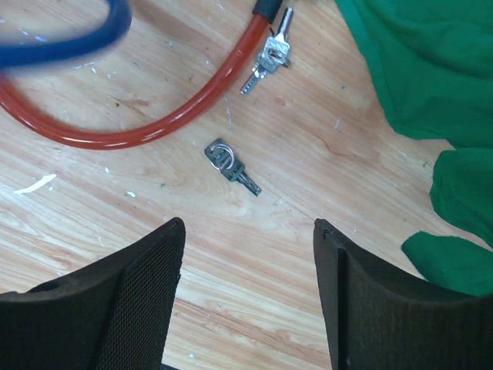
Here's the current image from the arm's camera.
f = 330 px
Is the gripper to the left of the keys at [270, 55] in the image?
yes
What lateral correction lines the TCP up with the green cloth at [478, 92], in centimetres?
right 18.1 centimetres
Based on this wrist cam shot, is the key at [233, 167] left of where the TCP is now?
yes
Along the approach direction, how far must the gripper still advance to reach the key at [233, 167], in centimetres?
10.3 centimetres
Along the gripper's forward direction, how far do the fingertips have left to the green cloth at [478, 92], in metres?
0.147 metres
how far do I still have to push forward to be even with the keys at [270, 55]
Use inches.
6.0 inches
